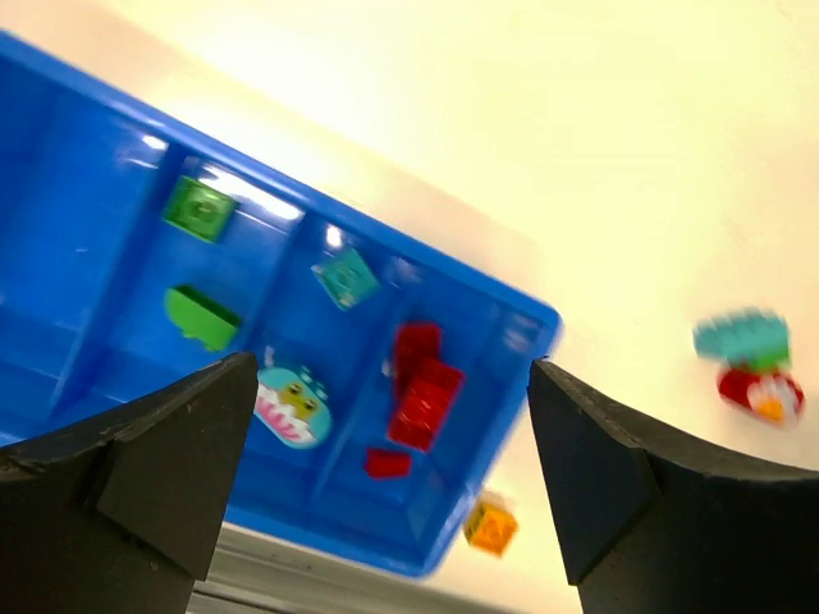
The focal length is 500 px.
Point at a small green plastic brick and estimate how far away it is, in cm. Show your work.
Location: (197, 210)
Opposite edges: (172, 196), (226, 223)
Span in the image = √((226 - 172)² + (223 - 196)²) = 60 px
Actual span ≈ 3.6 cm
Distance from the camera = focal length · actual span / span in the image = 500 · 3.6 / 60 = 30.0 cm
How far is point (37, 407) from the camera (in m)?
0.296
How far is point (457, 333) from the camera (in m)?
0.386
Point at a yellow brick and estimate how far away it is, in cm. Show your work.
Location: (490, 527)
Opposite edges: (478, 548), (501, 508)
Span in the image = √((501 - 478)² + (548 - 508)²) = 46 px
Actual span ≈ 3.7 cm
Distance from the camera = focal length · actual span / span in the image = 500 · 3.7 / 46 = 40.2 cm
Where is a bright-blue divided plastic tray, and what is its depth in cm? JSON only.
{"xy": [92, 160], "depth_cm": 32.0}
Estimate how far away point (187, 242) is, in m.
0.338
